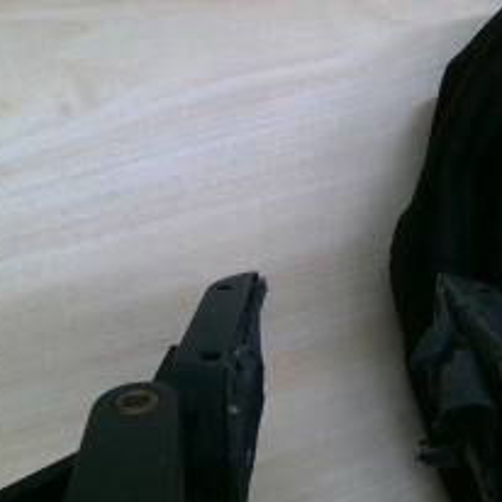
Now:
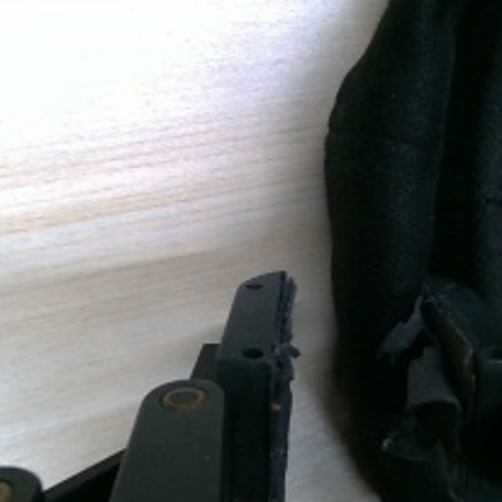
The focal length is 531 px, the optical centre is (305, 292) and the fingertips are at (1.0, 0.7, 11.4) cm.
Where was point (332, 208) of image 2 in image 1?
[399, 307]
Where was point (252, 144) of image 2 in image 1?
[331, 271]
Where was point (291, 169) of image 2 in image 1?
[362, 284]
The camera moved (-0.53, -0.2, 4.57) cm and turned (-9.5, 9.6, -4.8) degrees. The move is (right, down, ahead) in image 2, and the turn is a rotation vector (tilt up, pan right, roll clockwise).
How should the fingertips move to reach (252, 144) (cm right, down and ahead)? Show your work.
Same point in image 1: (331, 271)
Lens distortion: small
Corrected for the turn = (331, 271) rotated by (9.5, -9.6, 4.8) degrees = (247, 179)
Disparity in y = 179 − 144 = 35 px
Pixels from centre = 179 − 292 = -113 px
Depth = (focal length × move down − pixels from centre × move ahead) / disparity = (531 × (-0.2) − (-113) × 4.57) / 35 = (-106.2 − (-516.41)) / 35 = 410.21 / 35 = 11.7 cm
Right of the camera = (x − centre x) × depth / focal length = (252 − 305) × 11.7 / 531 = -1.2 cm
Down from the camera = (y − centre y) × depth / focal length = (144 − 292) × 11.7 / 531 = -3.3 cm
From the fingertips = (right, down, depth) − fingertips = (-1.2, -3.3, 11.7) − (1.0, 0.7, 11.4) = (-2.2, -4.0, 0.3) cm
If I closed now, would that point be between the fingertips? no
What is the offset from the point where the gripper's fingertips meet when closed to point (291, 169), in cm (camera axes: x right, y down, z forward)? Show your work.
Same point in image 1: (362, 284)
Lens distortion: small
Corrected for the turn = (362, 284) rotated by (9.5, -9.6, 4.8) degrees = (277, 196)
Disparity in y = 196 − 169 = 27 px
Pixels from centre = 196 − 292 = -96 px
Depth = (focal length × move down − pixels from centre × move ahead) / disparity = (531 × (-0.2) − (-96) × 4.57) / 27 = (-106.2 − (-438.72)) / 27 = 332.52 / 27 = 12.3 cm
Right of the camera = (x − centre x) × depth / focal length = (291 − 305) × 12.3 / 531 = -0.3 cm
Down from the camera = (y − centre y) × depth / focal length = (169 − 292) × 12.3 / 531 = -2.8 cm
From the fingertips = (right, down, depth) − fingertips = (-0.3, -2.8, 12.3) − (1.0, 0.7, 11.4) = (-1.3, -3.5, 0.9) cm
If I closed now, would that point be between the fingertips? no
